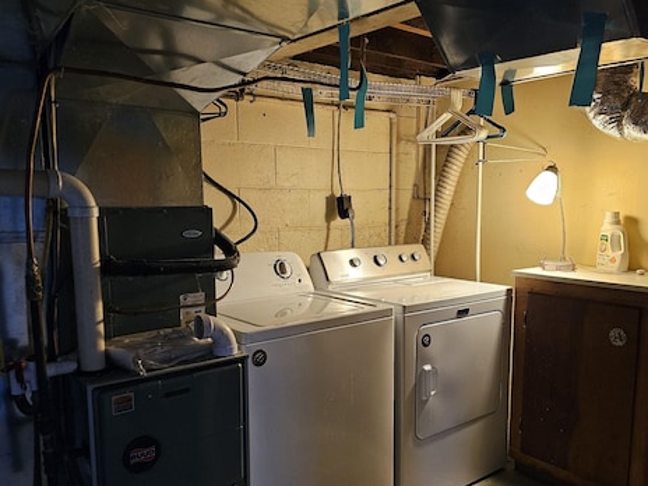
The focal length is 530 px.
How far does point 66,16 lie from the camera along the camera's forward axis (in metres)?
1.40

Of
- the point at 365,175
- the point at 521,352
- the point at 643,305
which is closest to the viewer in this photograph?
the point at 643,305

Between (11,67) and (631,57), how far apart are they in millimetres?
1761

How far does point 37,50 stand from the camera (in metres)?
1.63

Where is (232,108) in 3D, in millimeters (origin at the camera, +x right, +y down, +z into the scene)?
(-452, -671, 2675)

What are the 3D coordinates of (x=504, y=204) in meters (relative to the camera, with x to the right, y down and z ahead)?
(1.08, -0.23, 3.12)

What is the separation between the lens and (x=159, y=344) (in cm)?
166

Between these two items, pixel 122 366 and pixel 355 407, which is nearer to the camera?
pixel 122 366

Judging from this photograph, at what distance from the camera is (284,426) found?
1962mm

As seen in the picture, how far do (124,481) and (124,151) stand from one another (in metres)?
1.01

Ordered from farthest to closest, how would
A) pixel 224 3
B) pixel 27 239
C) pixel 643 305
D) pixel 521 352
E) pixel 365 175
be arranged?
pixel 365 175 > pixel 521 352 > pixel 643 305 > pixel 27 239 > pixel 224 3

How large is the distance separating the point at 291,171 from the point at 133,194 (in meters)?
1.20

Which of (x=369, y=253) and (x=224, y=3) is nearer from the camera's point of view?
(x=224, y=3)

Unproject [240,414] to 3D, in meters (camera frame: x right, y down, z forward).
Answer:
(-0.26, 0.54, 1.73)

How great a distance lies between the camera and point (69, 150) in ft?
5.59

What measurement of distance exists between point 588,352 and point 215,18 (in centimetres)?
206

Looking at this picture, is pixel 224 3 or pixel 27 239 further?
pixel 27 239

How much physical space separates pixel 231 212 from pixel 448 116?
1207mm

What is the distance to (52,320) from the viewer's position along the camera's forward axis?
168cm

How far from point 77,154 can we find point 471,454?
2197mm

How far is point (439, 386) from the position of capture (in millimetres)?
2401

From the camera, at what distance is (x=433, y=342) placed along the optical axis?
2.37 metres

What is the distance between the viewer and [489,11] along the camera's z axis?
4.35ft
